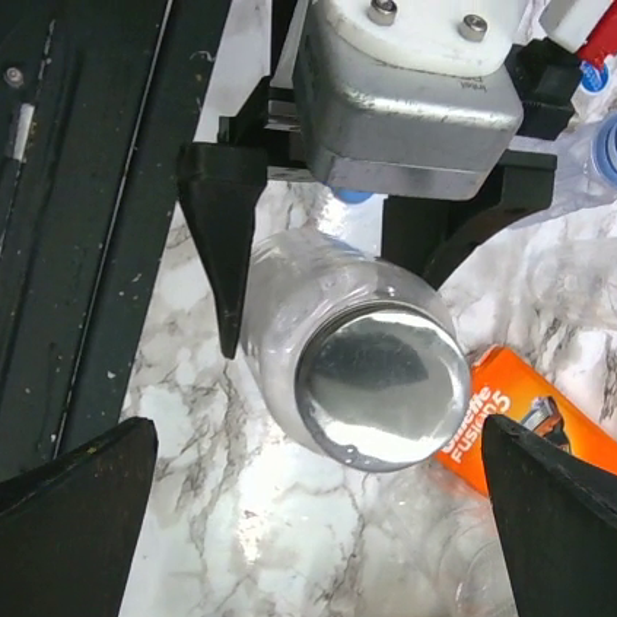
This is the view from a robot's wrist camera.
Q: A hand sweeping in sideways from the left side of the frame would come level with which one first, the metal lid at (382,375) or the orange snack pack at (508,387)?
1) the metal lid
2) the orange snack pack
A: 1
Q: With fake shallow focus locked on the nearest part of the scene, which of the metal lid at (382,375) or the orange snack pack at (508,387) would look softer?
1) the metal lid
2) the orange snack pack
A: 2
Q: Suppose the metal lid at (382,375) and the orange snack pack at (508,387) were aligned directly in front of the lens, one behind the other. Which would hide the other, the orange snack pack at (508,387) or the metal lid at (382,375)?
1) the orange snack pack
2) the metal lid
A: 2
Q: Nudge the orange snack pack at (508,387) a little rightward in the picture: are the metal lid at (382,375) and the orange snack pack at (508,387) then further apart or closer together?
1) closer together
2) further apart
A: 2
